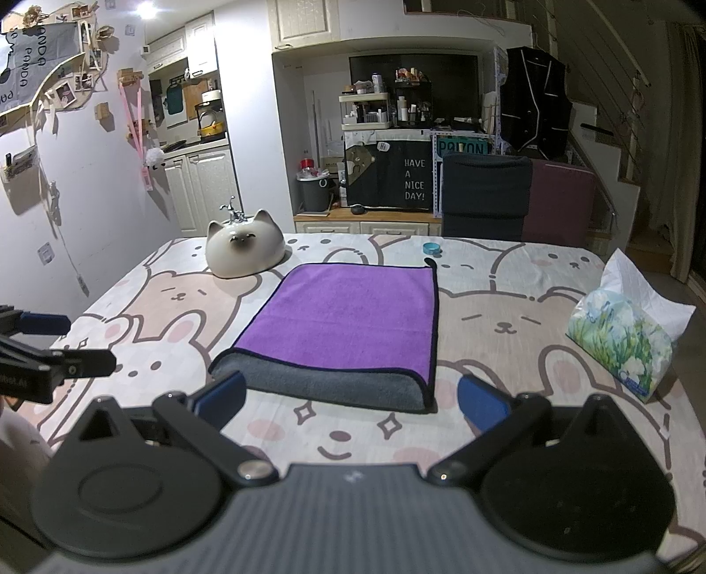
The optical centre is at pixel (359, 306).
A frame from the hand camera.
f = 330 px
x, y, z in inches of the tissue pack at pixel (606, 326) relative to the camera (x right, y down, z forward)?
(14.0, 1.4, 14.1)
